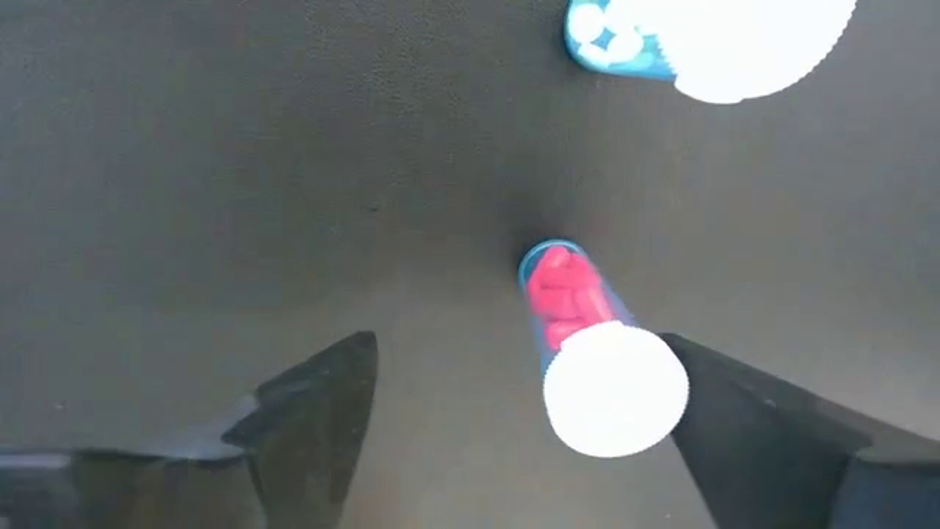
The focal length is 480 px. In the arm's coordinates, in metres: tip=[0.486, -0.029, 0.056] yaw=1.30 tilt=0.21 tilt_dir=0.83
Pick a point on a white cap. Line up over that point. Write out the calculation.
White cap: pixel (589, 353)
Spot straight below the gripper: (518, 352)
Error right in the picture ≈ 0.007 m
Error up in the picture ≈ 0.015 m
Picture right, in the arm's axes = (cos(yaw), sin(yaw)) = (cos(1.30), sin(1.30)) = (0.267, 0.964)
Picture up, in the arm's axes = (-sin(yaw), cos(yaw)) = (-0.964, 0.267)
Move = error right × picture right + error up × picture up = 0.007 × (0.267, 0.964) + 0.015 × (-0.964, 0.267) = (-0.013, 0.011) m
Goal = tip + move = (0.486, -0.029) + (-0.013, 0.011) = (0.473, -0.018) m
Distance to move = √((-0.013)² + 0.011²) = 0.017 m
Lined up already (within 0.02 m)? 0.017 < 0.02, so yes
